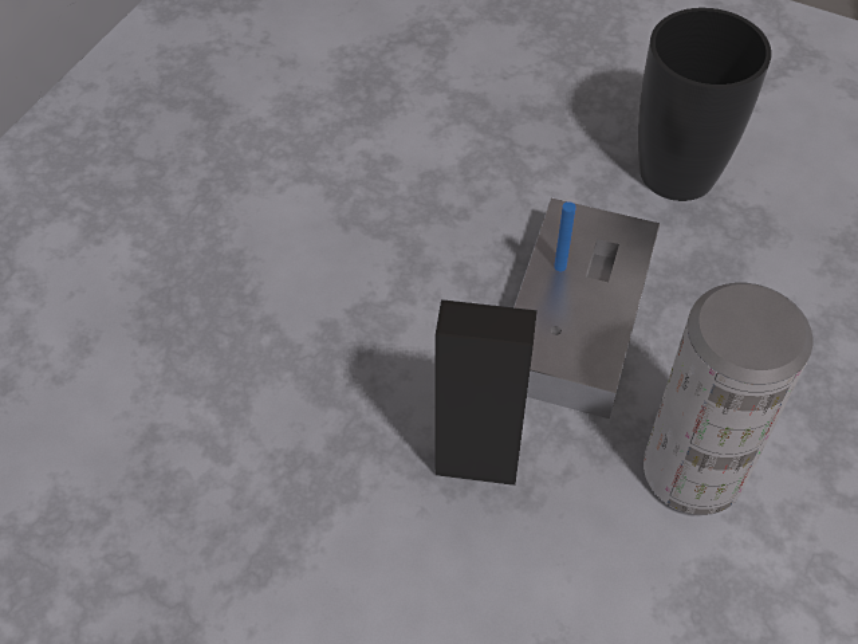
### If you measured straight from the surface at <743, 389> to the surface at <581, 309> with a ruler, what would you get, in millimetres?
156 mm

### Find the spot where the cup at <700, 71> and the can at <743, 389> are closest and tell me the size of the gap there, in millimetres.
154 mm

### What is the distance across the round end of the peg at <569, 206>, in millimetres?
7 mm

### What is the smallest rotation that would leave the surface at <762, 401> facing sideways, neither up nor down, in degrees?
0 deg

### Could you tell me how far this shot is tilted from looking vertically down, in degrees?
35 deg

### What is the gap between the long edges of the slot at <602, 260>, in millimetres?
13 mm

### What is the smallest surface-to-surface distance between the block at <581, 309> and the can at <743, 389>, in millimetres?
26 mm

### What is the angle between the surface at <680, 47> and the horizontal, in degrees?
88 deg

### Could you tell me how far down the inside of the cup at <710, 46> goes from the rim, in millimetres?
99 mm

